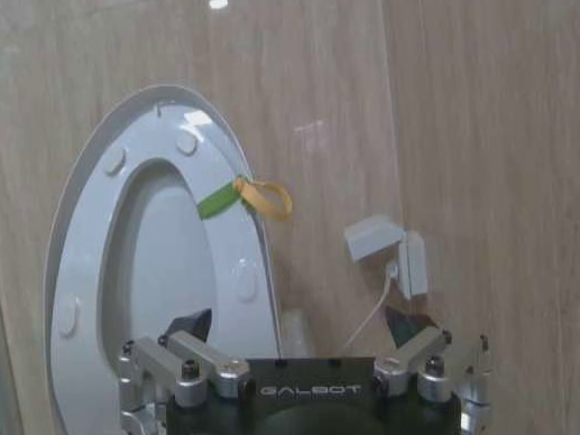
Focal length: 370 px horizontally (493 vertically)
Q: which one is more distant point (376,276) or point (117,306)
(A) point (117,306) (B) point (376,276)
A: B
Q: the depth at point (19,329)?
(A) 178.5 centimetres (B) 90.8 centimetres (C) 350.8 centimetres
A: B
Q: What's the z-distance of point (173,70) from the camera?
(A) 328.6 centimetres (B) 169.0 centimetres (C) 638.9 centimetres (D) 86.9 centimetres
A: D
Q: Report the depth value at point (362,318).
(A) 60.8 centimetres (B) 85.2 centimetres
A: B
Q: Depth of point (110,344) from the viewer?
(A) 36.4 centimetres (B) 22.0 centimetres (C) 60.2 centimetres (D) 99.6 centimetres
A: C
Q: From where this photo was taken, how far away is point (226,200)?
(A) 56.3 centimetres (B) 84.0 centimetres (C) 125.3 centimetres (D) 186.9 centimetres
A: A
